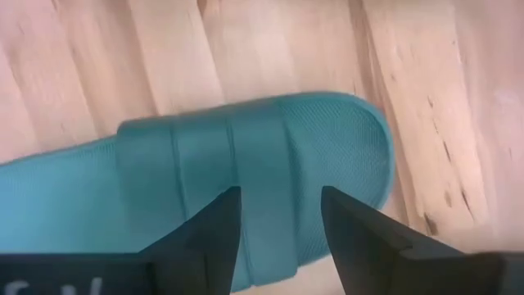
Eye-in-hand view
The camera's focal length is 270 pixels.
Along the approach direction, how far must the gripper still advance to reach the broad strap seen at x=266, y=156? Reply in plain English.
Counting only the direction the gripper points, the broad strap seen at x=266, y=156 is ahead of the jaw tips by 2.1 cm.
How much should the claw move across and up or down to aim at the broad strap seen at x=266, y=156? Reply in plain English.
In the plane perpendicular to the gripper's axis, the tool must move to align with the broad strap seen at x=266, y=156 by 0.7 cm to the left and 0.8 cm up.
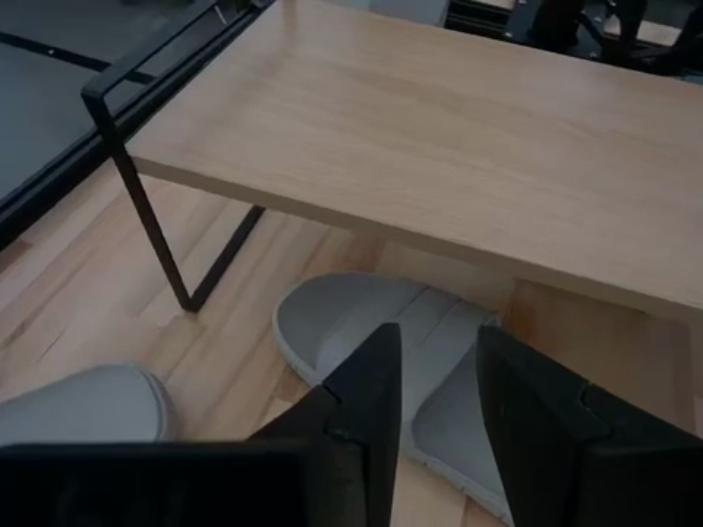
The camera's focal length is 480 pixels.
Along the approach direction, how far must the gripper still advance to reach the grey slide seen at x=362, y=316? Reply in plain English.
Counting only the direction the gripper points, the grey slide seen at x=362, y=316 is ahead of the jaw tips by 17.6 cm.
